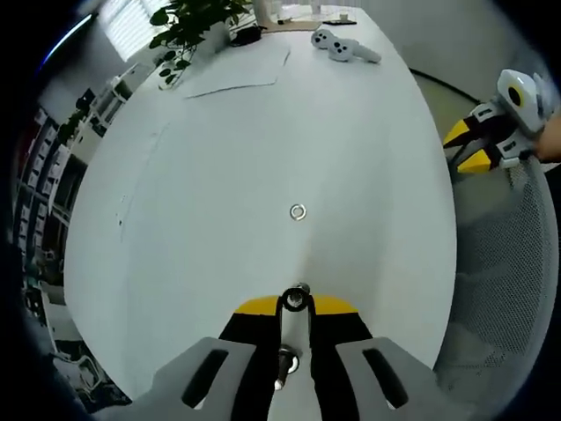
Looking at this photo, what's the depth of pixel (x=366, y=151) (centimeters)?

Looks like 23.6 cm.

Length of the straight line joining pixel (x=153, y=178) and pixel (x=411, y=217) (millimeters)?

Estimated: 439 mm.

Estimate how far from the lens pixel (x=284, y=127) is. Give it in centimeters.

27.5 cm from the camera.

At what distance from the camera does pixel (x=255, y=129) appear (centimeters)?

Roughly 28.6 cm.

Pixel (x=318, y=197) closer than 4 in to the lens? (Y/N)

N

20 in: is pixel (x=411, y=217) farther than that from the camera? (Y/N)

N

